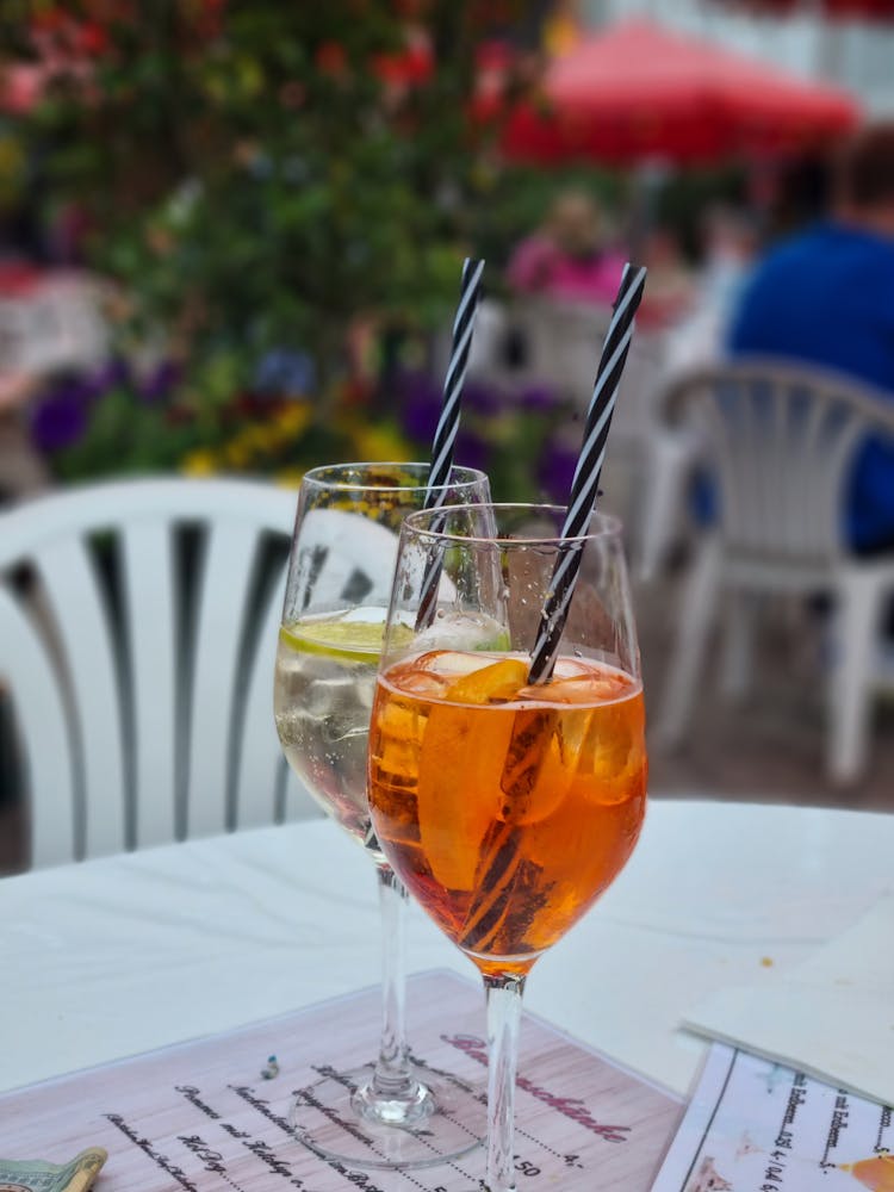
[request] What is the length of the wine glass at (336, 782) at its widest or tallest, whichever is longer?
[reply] It's 22.0 cm long.
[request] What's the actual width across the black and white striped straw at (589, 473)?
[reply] 0.7 cm wide.
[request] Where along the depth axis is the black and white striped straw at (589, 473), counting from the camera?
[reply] I'd say 61.1 cm.
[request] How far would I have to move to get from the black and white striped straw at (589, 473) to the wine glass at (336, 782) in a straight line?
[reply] approx 15.0 cm
